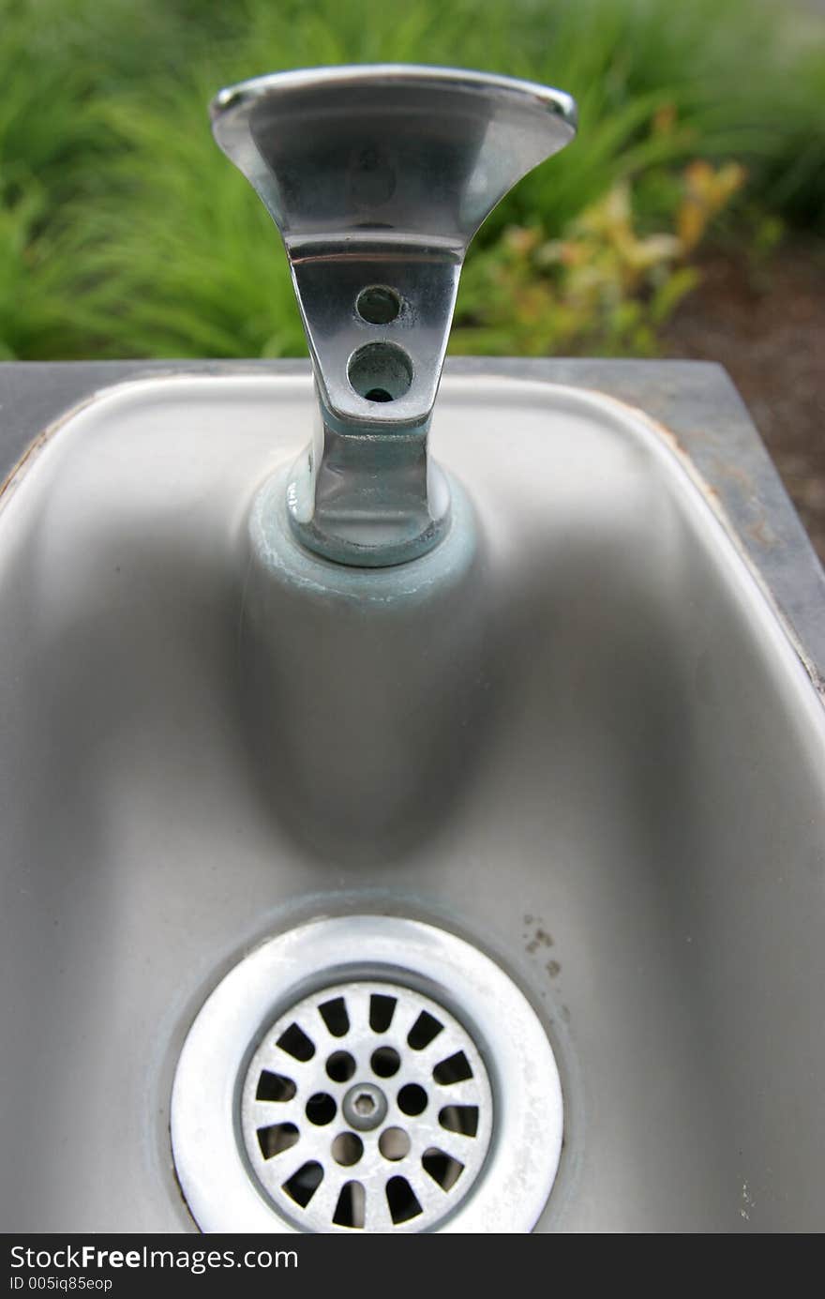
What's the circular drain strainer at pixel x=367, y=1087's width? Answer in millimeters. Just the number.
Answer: 74
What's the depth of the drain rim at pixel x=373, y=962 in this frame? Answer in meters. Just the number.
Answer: 0.307
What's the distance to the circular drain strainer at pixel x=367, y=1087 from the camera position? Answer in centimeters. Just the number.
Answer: 29.2
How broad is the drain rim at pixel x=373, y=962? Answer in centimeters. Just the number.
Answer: 7.4
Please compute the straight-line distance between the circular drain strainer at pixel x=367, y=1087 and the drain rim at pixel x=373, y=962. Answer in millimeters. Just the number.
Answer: 26
